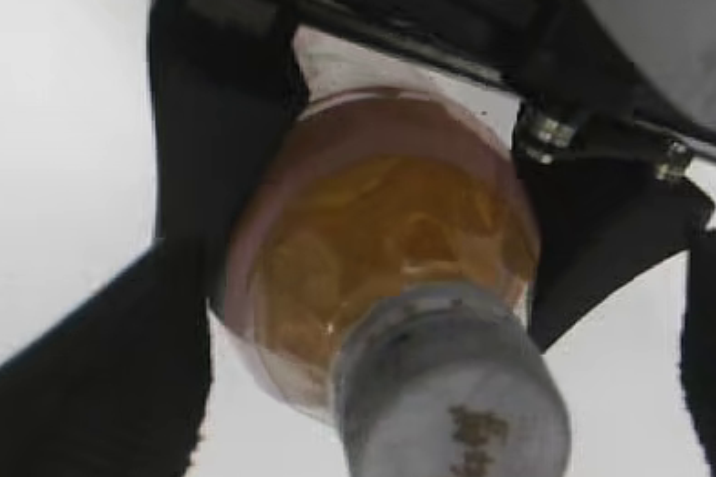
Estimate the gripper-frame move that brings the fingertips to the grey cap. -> Left: 0.1cm, then down: 0.6cm, then back: 1.4cm
